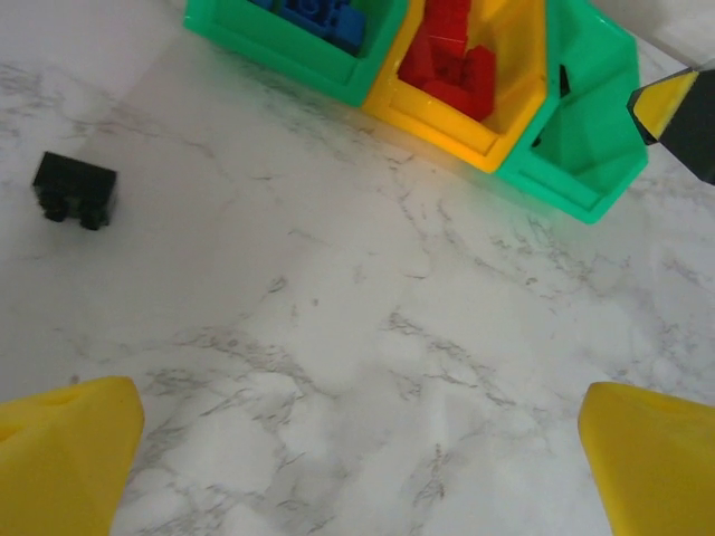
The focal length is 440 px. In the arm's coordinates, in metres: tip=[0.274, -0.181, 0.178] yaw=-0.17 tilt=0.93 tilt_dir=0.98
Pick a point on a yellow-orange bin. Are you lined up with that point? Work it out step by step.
Yellow-orange bin: at (509, 27)
Where the gripper would land if lowered vertically: (211, 401)
Error right in the image ≈ 0.205 m
Error up in the image ≈ 0.312 m
Image right, in the arm's axes = (cos(yaw), sin(yaw)) = (cos(-0.17), sin(-0.17)) = (0.986, -0.169)
Image up, in the arm's axes = (-sin(yaw), cos(yaw)) = (0.169, 0.986)
Move = error right * image right + error up * image up = 0.205 * (0.986, -0.169) + 0.312 * (0.169, 0.986) = (0.255, 0.273) m
New position = tip + move = (0.274, -0.181) + (0.255, 0.273) = (0.529, 0.092) m
Length of the move = sqrt(0.255^2 + 0.273^2) = 0.374 m
Lined up (within 0.02 m)? 0.374 >= 0.02, so no
